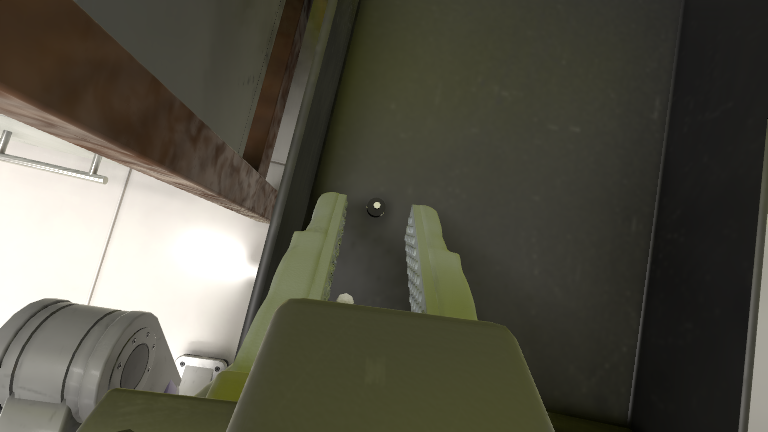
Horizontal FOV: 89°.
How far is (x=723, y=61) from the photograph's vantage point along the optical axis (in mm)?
208

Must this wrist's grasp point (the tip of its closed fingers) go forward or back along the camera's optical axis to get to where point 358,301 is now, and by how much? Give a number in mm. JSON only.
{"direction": "forward", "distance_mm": 43}

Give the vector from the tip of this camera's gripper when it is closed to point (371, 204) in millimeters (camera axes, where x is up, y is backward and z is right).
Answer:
(6, -42, -4)

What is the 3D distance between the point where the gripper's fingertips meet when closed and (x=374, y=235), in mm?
49

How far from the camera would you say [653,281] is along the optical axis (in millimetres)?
222

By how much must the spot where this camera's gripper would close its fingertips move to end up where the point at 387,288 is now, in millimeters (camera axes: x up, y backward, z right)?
(-39, -45, 5)

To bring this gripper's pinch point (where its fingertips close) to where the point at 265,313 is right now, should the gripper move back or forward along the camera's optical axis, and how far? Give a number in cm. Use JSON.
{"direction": "back", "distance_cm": 7.7}

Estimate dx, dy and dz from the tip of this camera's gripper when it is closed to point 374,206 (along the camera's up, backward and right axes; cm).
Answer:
(0.5, -3.6, -0.2)

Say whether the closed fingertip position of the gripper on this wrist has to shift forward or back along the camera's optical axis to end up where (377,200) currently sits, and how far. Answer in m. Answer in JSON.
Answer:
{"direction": "forward", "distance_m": 0.042}

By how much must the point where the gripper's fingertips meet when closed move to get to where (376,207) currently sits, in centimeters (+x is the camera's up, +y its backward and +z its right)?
(0.5, -3.6, -0.1)

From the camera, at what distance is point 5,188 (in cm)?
69.3

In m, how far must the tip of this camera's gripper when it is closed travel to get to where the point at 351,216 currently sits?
0.051

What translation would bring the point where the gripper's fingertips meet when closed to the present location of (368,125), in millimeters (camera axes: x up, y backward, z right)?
(52, -55, -6)

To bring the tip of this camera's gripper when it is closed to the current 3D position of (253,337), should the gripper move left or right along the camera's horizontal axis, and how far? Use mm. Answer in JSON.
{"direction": "left", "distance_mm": 25}

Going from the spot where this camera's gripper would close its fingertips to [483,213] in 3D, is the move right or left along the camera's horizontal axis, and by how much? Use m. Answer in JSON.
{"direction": "right", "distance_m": 0.060}

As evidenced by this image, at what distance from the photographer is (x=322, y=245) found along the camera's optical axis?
0.403ft

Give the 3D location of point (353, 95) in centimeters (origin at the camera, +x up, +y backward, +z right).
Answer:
(7.0, -22.5, -1.8)
